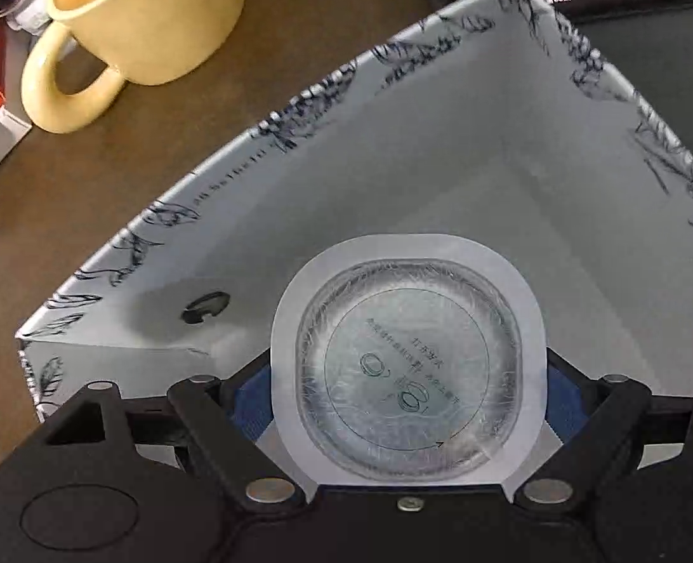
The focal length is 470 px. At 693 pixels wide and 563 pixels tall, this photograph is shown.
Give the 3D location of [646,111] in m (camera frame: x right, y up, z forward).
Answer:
(0.057, 0.032, 0.073)

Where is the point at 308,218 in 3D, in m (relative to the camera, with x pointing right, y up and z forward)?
(-0.011, 0.018, 0.134)

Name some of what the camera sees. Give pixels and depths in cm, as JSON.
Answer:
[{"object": "white foil lid", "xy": [407, 373], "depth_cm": 13.0}, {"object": "white floral-edged box", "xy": [525, 176], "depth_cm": 16.1}]

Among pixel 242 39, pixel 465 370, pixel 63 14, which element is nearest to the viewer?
pixel 465 370

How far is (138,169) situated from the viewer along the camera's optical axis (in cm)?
22.5

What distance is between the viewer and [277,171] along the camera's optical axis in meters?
0.105

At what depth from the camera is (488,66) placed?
0.344 feet

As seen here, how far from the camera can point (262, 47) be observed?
0.219m

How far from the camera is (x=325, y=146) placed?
10.6cm

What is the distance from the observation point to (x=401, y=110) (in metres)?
0.107

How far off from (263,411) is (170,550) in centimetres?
7.2

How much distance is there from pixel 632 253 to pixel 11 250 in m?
0.325

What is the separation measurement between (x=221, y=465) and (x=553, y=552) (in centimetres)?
5.1

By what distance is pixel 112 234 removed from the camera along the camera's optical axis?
0.223 metres

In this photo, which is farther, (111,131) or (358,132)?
(111,131)

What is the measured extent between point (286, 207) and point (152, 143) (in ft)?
0.473

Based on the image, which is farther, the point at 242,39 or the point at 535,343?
the point at 242,39

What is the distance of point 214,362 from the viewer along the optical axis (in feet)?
0.629
